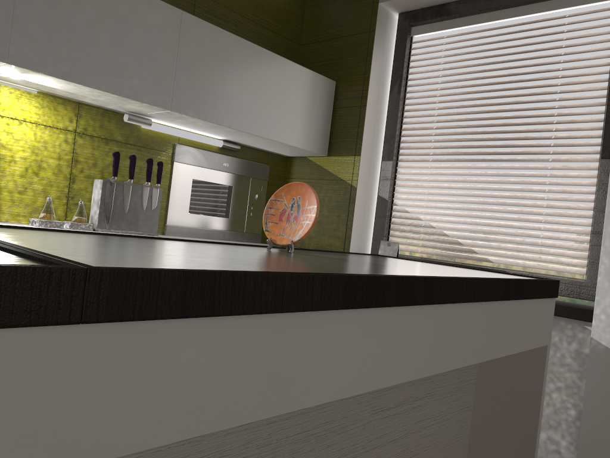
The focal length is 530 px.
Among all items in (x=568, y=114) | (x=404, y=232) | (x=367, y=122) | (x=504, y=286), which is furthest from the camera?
(x=404, y=232)

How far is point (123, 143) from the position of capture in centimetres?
246

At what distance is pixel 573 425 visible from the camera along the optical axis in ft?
6.88

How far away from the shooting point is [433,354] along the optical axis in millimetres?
1041

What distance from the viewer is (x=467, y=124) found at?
8.92ft

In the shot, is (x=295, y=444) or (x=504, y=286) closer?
(x=295, y=444)

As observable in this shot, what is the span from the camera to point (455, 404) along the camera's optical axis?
161cm

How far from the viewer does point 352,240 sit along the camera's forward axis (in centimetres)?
291

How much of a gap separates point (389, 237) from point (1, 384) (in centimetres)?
262

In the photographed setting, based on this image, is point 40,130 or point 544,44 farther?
point 544,44

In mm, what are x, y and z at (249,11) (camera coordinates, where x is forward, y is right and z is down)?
(2951, -308, -1216)

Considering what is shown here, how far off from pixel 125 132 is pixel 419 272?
176cm

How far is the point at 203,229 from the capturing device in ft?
9.27

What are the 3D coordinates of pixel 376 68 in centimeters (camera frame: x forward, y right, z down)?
(294, 40, -89)

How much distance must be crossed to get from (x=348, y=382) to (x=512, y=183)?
1976 mm

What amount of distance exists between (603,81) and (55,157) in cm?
238

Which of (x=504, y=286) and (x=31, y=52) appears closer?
(x=504, y=286)

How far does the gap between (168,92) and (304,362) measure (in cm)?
177

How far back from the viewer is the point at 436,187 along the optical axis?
279cm

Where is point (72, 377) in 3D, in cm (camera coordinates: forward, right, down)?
(50, -22, 14)

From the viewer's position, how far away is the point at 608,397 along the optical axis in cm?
193

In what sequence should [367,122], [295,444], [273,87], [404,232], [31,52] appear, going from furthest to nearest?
[404,232]
[367,122]
[273,87]
[31,52]
[295,444]

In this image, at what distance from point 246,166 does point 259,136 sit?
40cm
